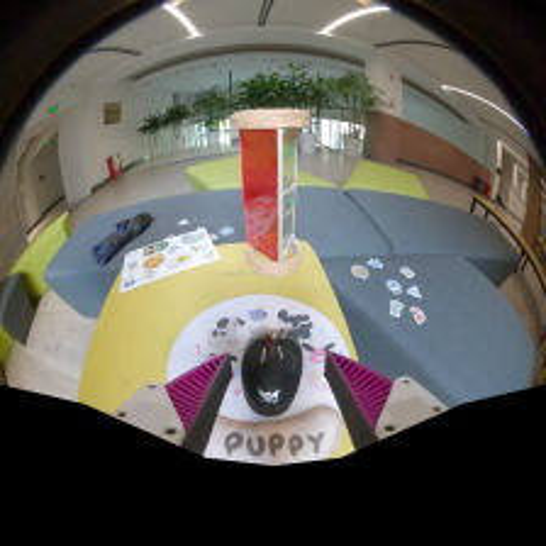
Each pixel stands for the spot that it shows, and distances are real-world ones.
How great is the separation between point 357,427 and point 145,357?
26.7 centimetres

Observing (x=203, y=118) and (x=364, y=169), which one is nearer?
(x=364, y=169)

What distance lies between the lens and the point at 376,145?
338.4 cm

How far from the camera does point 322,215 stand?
2.092 ft

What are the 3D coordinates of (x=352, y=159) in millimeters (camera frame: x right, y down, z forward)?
(1464, -2097, 3367)

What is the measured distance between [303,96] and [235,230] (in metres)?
3.709

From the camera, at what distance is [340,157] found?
343.4 centimetres

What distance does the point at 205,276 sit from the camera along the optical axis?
0.351 metres

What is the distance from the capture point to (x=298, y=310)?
0.958ft

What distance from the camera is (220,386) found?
0.381ft

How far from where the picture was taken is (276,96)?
8.684 ft

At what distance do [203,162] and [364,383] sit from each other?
4.004 m

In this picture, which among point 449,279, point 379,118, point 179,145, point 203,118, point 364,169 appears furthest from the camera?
point 179,145

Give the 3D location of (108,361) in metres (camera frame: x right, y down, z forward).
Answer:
(-0.240, 0.130, 0.215)

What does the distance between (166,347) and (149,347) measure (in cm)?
2.8

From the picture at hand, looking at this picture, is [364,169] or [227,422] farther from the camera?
[364,169]

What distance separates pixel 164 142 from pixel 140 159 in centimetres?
84.2

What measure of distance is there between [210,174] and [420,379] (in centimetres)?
119.2

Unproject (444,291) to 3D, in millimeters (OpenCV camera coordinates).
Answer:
(396, 43, 370)

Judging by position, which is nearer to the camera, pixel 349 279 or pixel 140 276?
pixel 140 276

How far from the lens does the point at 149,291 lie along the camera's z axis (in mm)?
325

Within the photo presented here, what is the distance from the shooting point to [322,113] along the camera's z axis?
3.320 meters

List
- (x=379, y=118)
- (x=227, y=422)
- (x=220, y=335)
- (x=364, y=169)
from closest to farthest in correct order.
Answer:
(x=227, y=422), (x=220, y=335), (x=364, y=169), (x=379, y=118)
